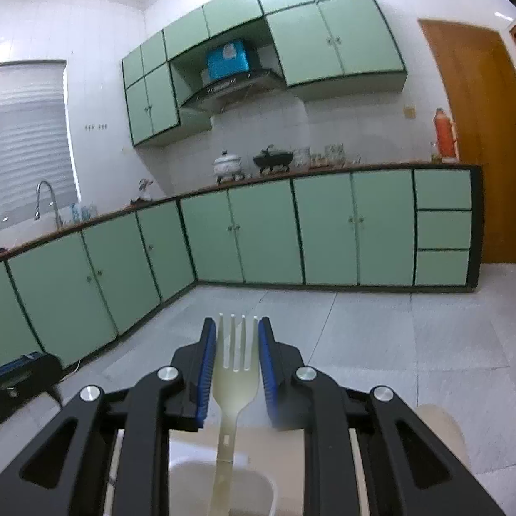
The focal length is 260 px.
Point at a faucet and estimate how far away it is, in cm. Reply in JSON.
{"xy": [59, 221], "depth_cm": 146.9}
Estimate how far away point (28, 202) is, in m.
1.335
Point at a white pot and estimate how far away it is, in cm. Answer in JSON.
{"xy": [227, 164], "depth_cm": 185.7}
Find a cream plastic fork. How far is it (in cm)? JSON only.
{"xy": [234, 380], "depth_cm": 11.3}
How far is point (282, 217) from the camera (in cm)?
157.5
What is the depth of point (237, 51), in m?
1.453
